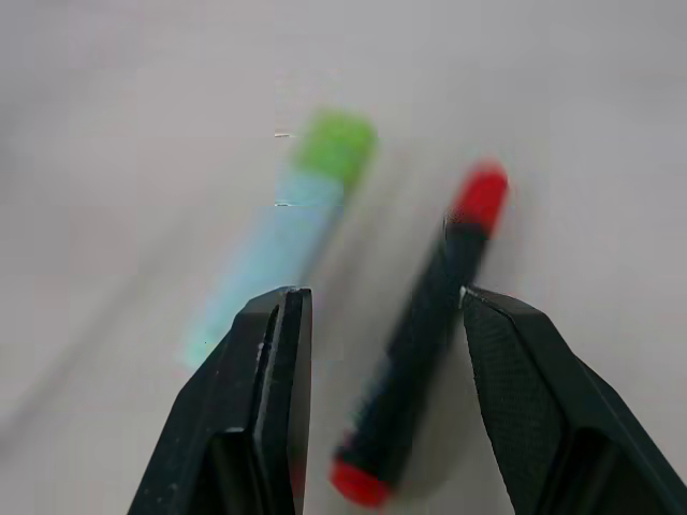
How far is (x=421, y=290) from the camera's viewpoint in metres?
0.122

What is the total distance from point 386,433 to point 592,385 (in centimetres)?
5.2

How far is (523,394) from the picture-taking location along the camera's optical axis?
0.070 m

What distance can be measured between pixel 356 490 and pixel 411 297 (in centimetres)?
5.2

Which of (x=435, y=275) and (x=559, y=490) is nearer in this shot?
(x=559, y=490)

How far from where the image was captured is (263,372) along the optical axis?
64 millimetres

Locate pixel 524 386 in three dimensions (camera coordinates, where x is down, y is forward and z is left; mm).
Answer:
(21, 70, -31)

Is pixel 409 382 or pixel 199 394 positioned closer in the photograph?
pixel 199 394

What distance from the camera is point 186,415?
61mm

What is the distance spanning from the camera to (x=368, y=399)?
0.357 feet

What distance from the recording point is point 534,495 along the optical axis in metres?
0.067

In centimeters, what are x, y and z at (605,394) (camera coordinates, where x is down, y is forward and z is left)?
(2.1, 6.3, -4.0)

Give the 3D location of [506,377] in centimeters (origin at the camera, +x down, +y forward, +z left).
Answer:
(2.2, 7.6, -3.0)

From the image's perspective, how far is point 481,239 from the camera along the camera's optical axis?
0.418ft

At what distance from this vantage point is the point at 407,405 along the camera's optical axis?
0.344 feet

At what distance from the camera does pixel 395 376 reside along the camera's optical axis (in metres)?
0.109

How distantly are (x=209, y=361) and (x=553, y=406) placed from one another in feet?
0.172
